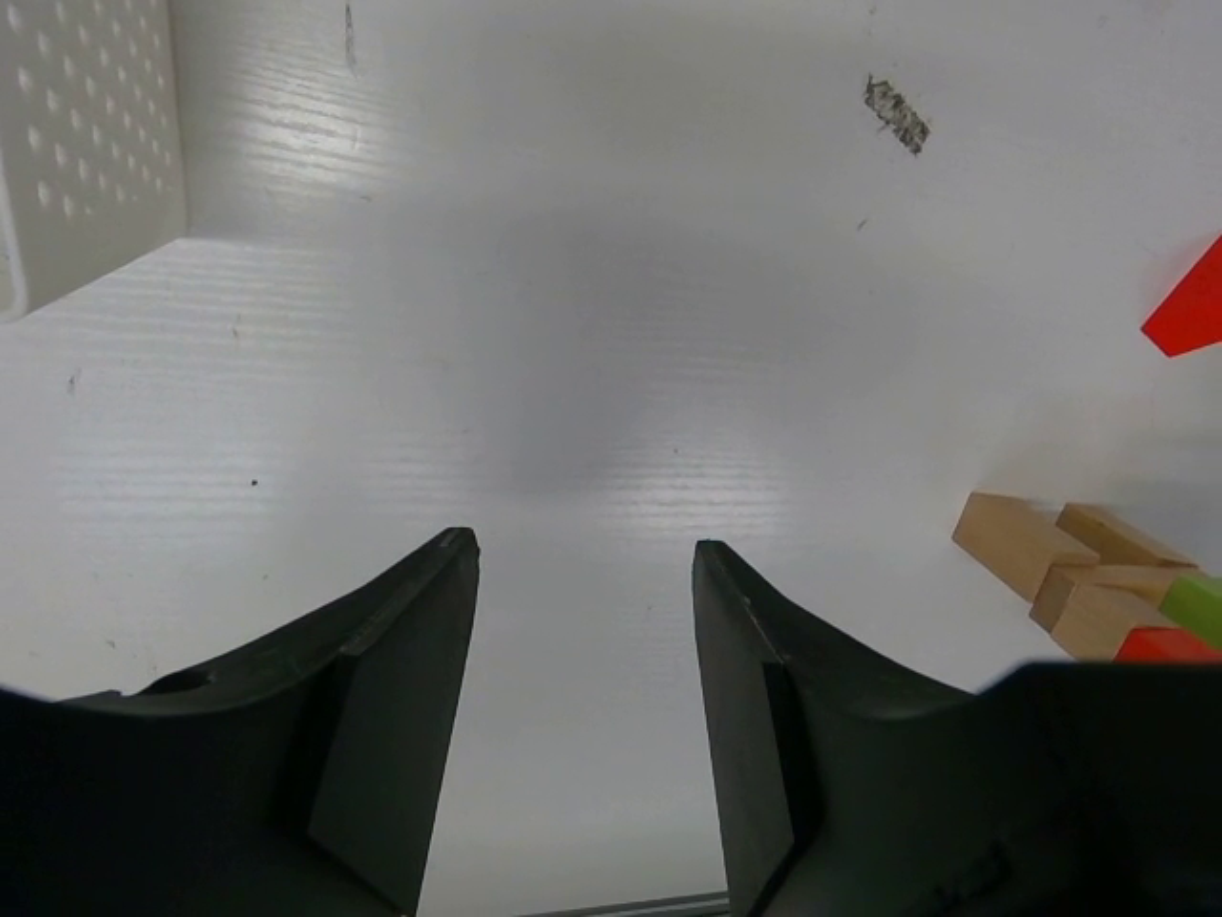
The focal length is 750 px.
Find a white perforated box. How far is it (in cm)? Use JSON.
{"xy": [90, 148], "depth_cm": 15.1}
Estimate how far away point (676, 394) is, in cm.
27.5
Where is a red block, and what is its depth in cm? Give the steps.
Location: (1152, 644)
Endpoints: (1123, 645), (1209, 645)
Span in pixels = 1209 - 1123 = 86 px
True span ≈ 2.8 cm
Distance = focal length * true span / span in pixels = 750 * 2.8 / 86 = 24.4 cm
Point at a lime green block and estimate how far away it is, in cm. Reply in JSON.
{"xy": [1194, 600], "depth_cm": 28.1}
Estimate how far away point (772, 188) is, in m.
0.25
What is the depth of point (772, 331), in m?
0.27
